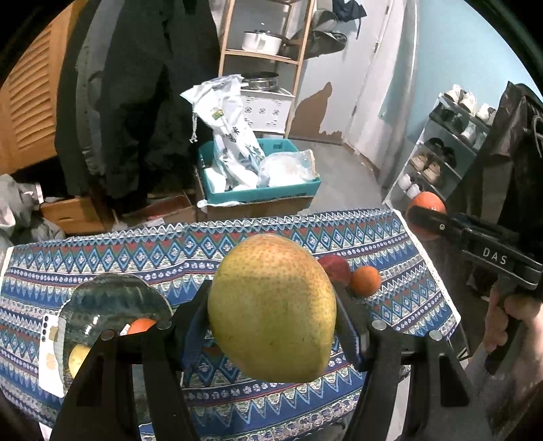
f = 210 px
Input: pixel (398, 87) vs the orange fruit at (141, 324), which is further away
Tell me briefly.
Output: Looking at pixel (398, 87) and the orange fruit at (141, 324), the one further back is pixel (398, 87).
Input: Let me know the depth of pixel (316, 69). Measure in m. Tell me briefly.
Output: Measured from the camera, pixel (316, 69) is 1.225 metres away.
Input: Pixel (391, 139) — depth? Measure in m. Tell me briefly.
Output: The camera is separated from pixel (391, 139) by 1.274 metres.
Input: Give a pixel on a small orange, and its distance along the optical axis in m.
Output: (365, 279), 0.350 metres
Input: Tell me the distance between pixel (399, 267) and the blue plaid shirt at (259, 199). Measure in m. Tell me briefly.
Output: I can't answer that: there isn't a blue plaid shirt in the photo.
